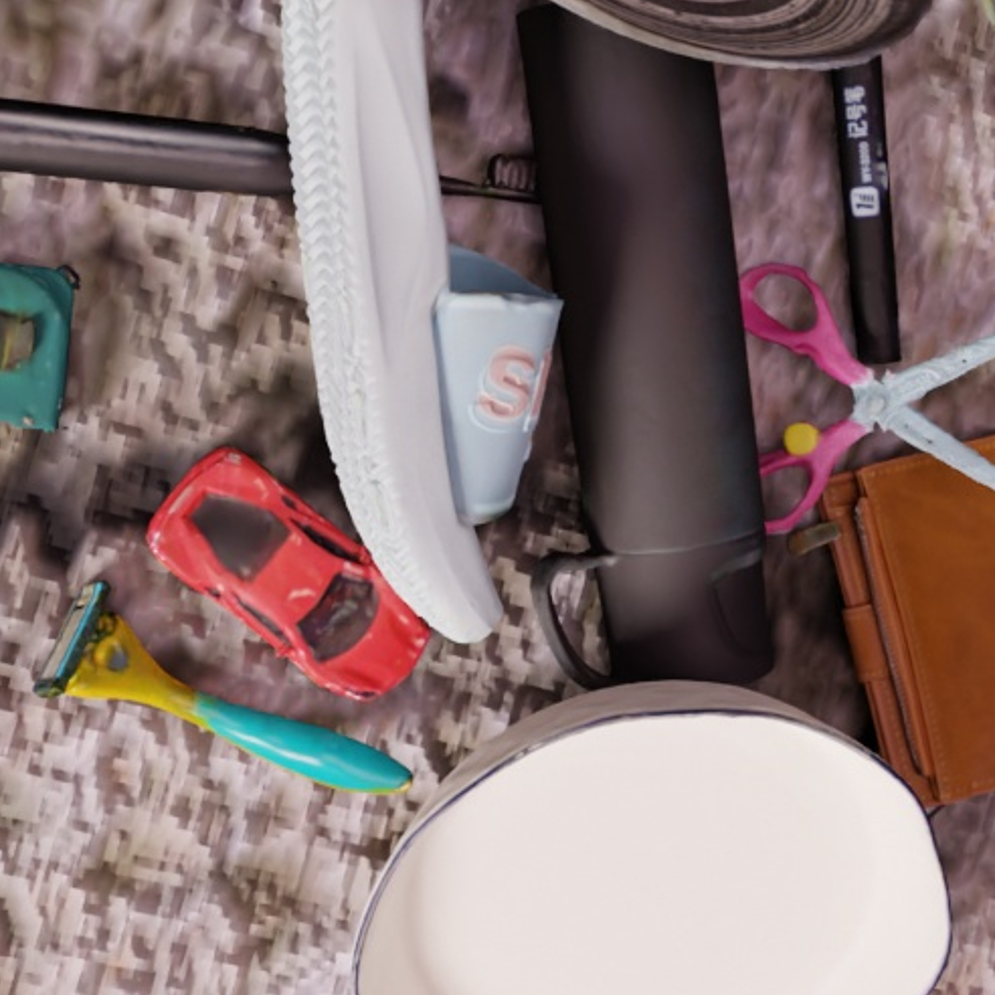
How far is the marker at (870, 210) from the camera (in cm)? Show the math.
Edges: (855, 65), (876, 365)
Real size parallel to the image plane ≈ 11.4 cm
Size in the image = √((876 − 855)² + (365 − 65)²) = 301 px
Focal length ≈ 1860 px
Depth = focal length × real size ÷ size in the image = 1860 × 11.4 ÷ 301 = 70.4 cm
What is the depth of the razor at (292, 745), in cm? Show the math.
Edges: (60, 632), (402, 790)
Real size parallel to the image plane ≈ 13.1 cm
Size in the image = √((402 − 60)² + (790 − 632)²) = 377 px
Depth = focal length × real size ÷ size in the image = 1860 × 13.1 ÷ 377 = 64.6 cm
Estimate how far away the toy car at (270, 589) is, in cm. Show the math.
Edges: (173, 487), (408, 675)
Real size parallel to the image plane ≈ 10.5 cm
Size in the image = √((408 − 173)² + (675 − 487)²) = 301 px
Depth = focal length × real size ÷ size in the image = 1860 × 10.5 ÷ 301 = 64.9 cm
